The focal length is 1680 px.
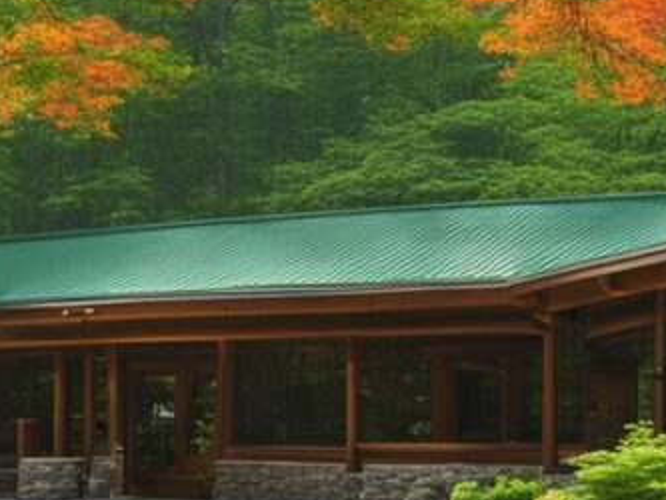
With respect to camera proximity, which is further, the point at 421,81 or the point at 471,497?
the point at 421,81

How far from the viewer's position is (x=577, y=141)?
38299mm

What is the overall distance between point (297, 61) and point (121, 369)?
18.7 m

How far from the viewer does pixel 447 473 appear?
25656 mm

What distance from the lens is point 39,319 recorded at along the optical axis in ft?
95.9

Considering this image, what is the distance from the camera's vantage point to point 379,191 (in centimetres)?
4188

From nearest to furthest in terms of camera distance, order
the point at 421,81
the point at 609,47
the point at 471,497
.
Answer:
1. the point at 609,47
2. the point at 471,497
3. the point at 421,81

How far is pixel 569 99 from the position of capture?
38.3 meters

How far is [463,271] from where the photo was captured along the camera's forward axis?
25.9m

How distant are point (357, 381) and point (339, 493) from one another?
1.82 meters

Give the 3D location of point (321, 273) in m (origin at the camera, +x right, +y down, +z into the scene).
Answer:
(-0.19, 0.38, 27.51)

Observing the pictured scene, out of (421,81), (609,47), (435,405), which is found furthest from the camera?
(421,81)

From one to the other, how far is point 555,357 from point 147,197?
2431cm

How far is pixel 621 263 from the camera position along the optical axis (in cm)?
2135

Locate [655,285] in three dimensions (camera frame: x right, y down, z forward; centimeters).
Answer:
(414, 45, 2150)

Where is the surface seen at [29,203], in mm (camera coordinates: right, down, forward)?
(-8818, -1362, 48982)

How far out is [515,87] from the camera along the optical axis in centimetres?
4146

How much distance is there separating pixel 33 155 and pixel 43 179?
1030mm

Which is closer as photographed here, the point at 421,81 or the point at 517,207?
the point at 517,207

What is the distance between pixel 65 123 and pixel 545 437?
16.3 m

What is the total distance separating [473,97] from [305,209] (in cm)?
574

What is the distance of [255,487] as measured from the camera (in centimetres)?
2796
